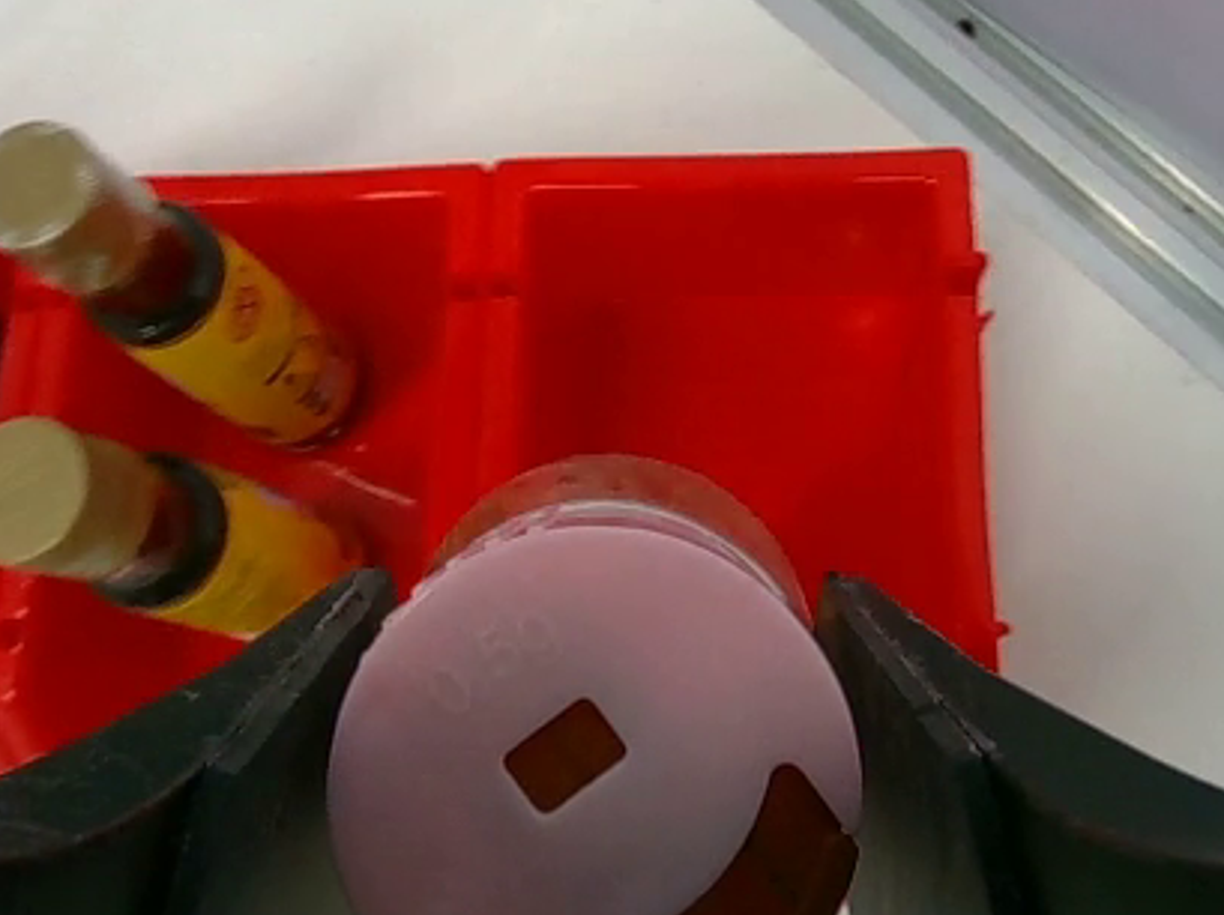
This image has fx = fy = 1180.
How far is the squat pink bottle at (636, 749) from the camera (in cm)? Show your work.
Actual span: about 4.5 cm
Edge pixels: (338, 869), (832, 671)
Apparent span = sqrt((832 - 338)^2 + (869 - 671)^2) = 532 px
Depth = focal length * actual span / apparent span = 1180 * 4.5 / 532 = 10.0 cm
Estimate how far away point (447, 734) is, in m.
0.10
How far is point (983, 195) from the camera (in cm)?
36.1
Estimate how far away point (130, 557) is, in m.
0.23
